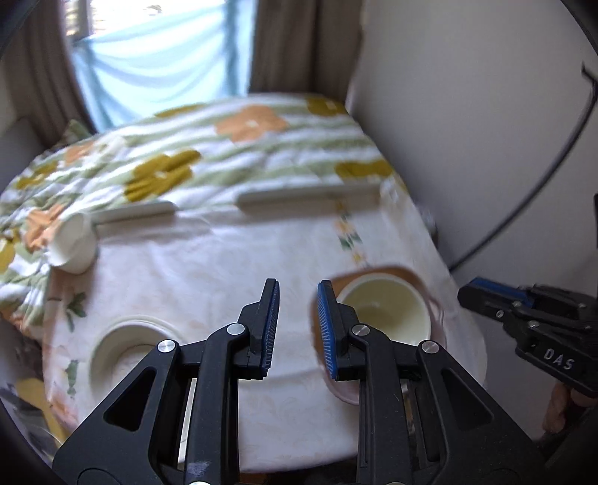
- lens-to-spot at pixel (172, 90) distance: 106.5 cm
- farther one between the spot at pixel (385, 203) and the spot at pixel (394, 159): the spot at pixel (394, 159)
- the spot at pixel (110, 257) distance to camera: 32.6 cm
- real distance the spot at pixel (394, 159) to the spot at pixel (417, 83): 36.4 cm
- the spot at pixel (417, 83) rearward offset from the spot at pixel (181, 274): 29.6 cm
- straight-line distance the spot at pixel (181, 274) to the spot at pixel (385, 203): 38.8 cm
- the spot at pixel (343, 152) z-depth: 89.7 cm
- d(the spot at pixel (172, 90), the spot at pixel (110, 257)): 125.0 cm
